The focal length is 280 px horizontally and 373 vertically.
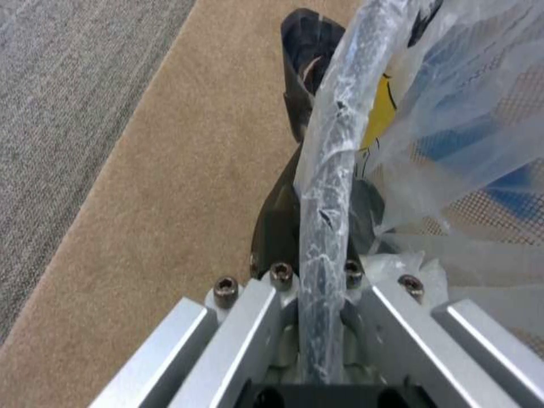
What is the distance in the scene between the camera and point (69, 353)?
32.8cm

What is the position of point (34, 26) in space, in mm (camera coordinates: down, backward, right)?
(-232, -468, -407)

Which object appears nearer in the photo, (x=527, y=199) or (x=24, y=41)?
(x=527, y=199)

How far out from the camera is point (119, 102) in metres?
0.454

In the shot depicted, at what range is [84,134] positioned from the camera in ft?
1.389

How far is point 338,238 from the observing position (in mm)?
92

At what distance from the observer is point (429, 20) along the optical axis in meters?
0.129

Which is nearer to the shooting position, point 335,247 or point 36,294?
point 335,247

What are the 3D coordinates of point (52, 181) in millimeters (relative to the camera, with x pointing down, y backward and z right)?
(-27, -392, -315)

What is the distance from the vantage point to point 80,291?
351mm

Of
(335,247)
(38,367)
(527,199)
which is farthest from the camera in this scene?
(38,367)

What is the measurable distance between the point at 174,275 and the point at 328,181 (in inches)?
13.34

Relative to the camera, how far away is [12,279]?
34.6 cm

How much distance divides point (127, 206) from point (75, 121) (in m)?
0.143

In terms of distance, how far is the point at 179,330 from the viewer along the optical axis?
0.076 m

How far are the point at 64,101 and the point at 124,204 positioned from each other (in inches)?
6.85

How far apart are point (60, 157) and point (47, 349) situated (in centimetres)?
20.6

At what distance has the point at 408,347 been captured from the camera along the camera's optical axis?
7.3cm

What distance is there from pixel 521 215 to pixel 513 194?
0.013 metres

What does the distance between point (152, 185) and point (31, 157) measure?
17.3 centimetres

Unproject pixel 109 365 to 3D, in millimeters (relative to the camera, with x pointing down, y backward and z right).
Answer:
(147, -333, -198)

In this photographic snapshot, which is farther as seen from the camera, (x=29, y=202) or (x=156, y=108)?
(x=156, y=108)

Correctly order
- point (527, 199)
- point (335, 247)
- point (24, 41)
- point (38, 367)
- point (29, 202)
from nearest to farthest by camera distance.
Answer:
1. point (335, 247)
2. point (527, 199)
3. point (38, 367)
4. point (29, 202)
5. point (24, 41)
